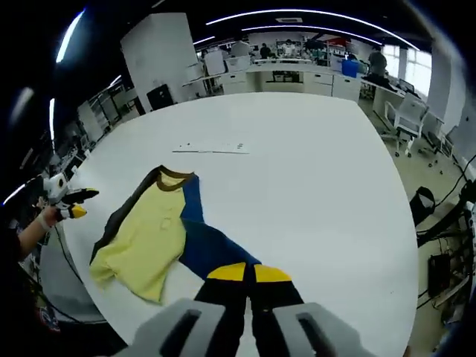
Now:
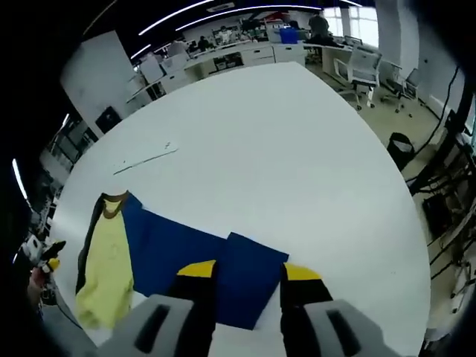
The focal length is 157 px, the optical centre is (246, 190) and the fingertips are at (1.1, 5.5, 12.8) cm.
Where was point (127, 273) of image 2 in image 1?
[176, 247]
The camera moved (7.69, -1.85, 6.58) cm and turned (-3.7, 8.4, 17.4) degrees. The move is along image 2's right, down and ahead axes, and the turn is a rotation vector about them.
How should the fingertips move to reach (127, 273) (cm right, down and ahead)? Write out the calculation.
Match in image 1: (176, 247)
Lens distortion: too large to triangulate
Depth ≈ 18.4 cm
Right of the camera ≈ -20.5 cm
Down from the camera ≈ 14.4 cm
Offset = (right, down, depth) - fingertips = (-20.5, 14.4, 18.4) - (1.1, 5.5, 12.8) = (-21.6, 8.9, 5.6) cm
If I closed now, would that point be between the fingertips? no
